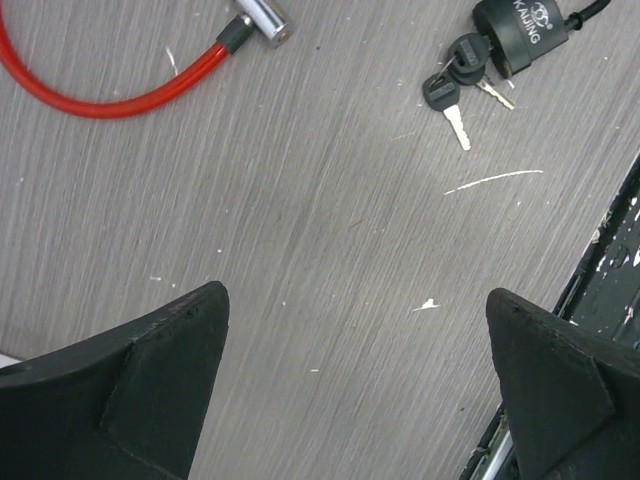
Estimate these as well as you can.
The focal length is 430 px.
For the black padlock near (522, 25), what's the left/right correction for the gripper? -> I'd say 0.115 m right.
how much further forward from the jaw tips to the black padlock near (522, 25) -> 0.226 m more.
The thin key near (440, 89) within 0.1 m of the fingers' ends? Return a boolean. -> false
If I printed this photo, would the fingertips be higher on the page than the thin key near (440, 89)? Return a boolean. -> False.
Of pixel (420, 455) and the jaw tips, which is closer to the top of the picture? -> The jaw tips are nearer the top of the picture than pixel (420, 455).
